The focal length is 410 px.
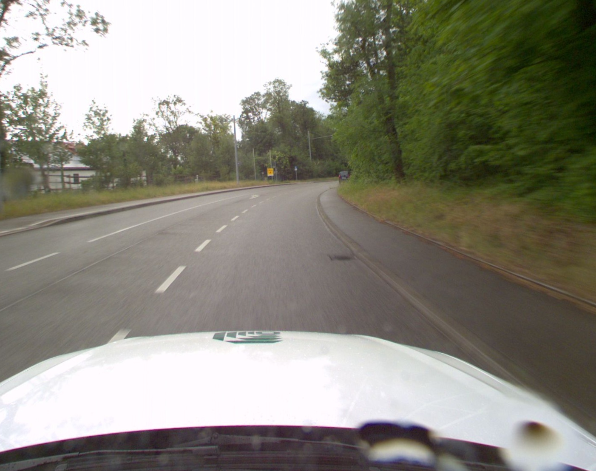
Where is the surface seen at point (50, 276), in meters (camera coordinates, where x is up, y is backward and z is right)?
(-0.64, -6.02, -3.82)

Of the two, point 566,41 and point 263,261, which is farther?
point 263,261

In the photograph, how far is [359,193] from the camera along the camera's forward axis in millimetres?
17869

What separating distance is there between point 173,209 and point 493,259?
14596 mm

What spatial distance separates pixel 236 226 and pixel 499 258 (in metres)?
7.60

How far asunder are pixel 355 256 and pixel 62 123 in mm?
26543

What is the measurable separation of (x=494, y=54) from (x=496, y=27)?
1.65 meters

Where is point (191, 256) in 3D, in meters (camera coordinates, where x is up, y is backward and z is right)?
(-0.38, -7.81, -2.07)

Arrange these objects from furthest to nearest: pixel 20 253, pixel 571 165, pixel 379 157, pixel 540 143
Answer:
pixel 379 157
pixel 540 143
pixel 20 253
pixel 571 165

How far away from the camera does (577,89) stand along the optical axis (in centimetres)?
531

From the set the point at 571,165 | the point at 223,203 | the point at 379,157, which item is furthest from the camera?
the point at 223,203

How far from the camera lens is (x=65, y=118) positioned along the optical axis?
26.4 meters

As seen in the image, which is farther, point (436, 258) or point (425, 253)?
point (425, 253)

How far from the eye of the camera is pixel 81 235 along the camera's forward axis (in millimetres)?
10116

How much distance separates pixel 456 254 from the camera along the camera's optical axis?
6.98 metres

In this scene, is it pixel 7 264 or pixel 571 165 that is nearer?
pixel 571 165

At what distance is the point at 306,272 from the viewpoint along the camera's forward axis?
6.70 m

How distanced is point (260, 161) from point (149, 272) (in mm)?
71761

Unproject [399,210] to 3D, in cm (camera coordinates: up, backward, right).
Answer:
(71, -1141, 259)

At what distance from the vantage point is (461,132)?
10624mm

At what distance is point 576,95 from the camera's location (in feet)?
17.7

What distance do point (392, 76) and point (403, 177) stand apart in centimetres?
393

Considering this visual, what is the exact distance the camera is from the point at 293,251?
844 cm
